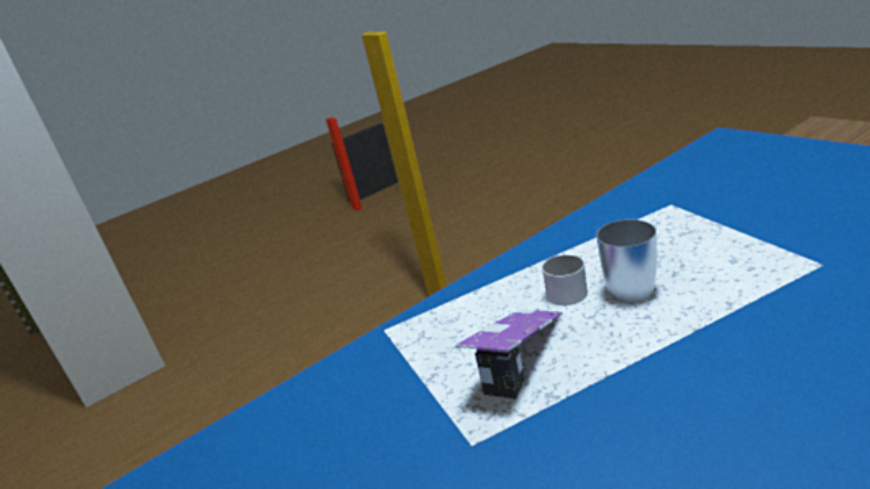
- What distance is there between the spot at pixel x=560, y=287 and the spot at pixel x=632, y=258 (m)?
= 0.121
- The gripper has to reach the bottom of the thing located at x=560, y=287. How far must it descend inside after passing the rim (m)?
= 0.047
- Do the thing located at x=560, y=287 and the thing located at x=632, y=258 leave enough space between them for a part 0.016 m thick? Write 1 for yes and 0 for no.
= 1
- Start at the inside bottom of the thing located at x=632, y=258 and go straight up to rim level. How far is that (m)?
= 0.103
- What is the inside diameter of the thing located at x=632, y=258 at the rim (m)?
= 0.084
